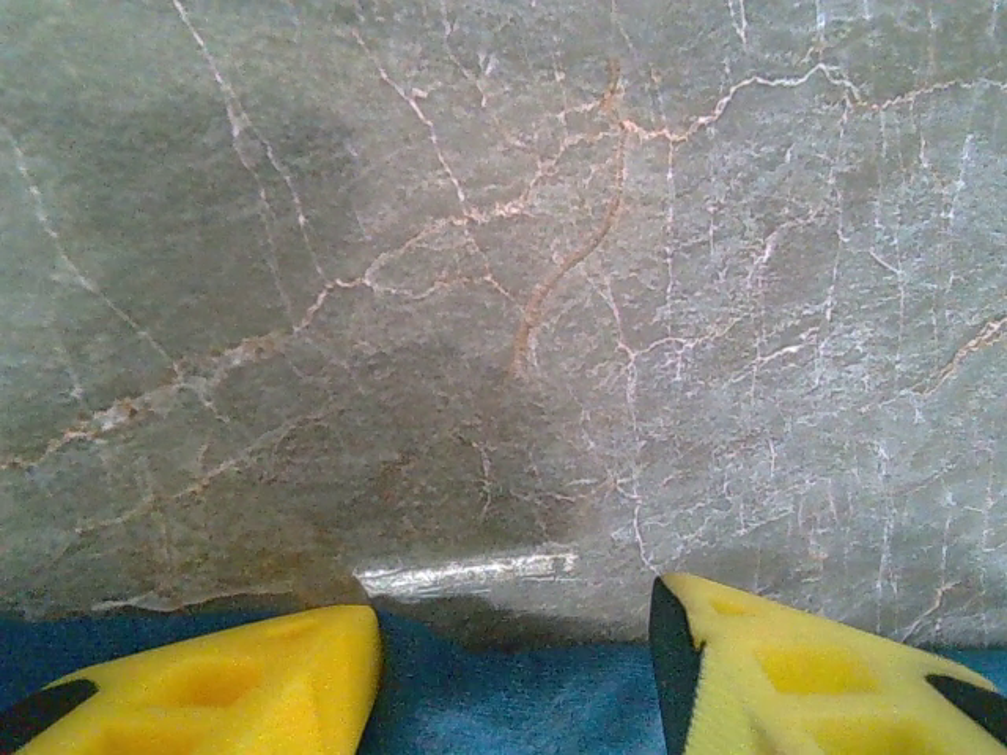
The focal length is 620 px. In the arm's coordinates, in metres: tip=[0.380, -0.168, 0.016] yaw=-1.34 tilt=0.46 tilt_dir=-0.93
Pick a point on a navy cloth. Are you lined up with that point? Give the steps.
Navy cloth: pixel (449, 699)
Spot straight below the gripper: (487, 584)
Gap right in the picture ≈ -0.010 m
Gap up in the picture ≈ -0.014 m
Picture right, in the arm's axes = (cos(yaw), sin(yaw)) = (cos(-1.34), sin(-1.34)) = (0.229, -0.973)
Picture up, in the arm's axes = (-sin(yaw), cos(yaw)) = (0.973, 0.229)
Move = gap right · picture right + gap up · picture up = -0.010 · (0.229, -0.973) + (-0.014) · (0.973, 0.229) = (-0.016, 0.007) m
New position = tip + move = (0.380, -0.168) + (-0.016, 0.007) = (0.364, -0.161) m
Distance to move = √((-0.016)² + 0.007²) = 0.017 m
Lined up (within 0.02 m)? 0.017 < 0.02, so yes
